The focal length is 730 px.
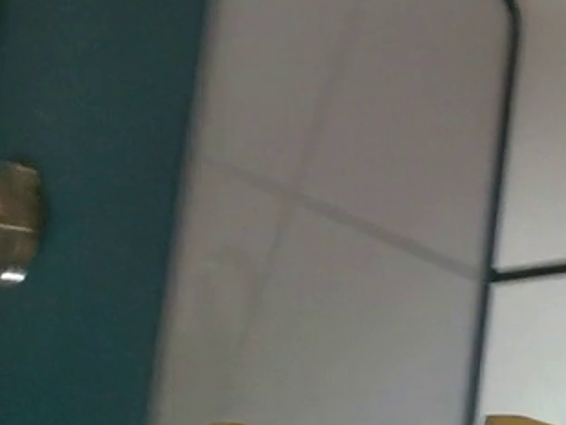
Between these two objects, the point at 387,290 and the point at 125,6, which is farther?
the point at 387,290

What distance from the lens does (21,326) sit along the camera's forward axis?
13.0cm

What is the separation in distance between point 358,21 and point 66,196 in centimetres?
6.6

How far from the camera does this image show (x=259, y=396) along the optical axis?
131mm

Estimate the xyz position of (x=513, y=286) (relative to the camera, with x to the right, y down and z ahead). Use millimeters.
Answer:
(66, 21, 202)

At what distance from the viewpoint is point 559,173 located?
0.646ft

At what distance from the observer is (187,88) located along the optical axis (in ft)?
0.376

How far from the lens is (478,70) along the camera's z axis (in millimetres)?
194

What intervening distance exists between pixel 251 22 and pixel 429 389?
10.8 cm

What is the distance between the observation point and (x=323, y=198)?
0.466 feet

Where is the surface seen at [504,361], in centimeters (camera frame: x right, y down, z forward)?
(6.3, 4.2, 20.1)

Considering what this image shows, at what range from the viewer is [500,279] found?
0.205 m

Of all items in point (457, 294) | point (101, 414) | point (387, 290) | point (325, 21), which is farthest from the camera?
point (457, 294)

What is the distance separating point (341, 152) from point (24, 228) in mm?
61

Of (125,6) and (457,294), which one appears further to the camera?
(457,294)

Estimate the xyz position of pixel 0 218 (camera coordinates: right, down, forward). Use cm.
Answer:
(-4.9, 0.1, 13.2)

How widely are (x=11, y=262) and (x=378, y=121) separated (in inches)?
3.06

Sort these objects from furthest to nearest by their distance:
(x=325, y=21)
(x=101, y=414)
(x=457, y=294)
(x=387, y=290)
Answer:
(x=457, y=294), (x=387, y=290), (x=325, y=21), (x=101, y=414)

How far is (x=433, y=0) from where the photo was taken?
6.70 inches

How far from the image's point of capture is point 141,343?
0.372 ft

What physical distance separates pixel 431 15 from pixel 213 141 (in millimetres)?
79

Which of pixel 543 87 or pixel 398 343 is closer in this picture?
pixel 398 343

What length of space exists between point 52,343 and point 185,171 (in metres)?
0.038
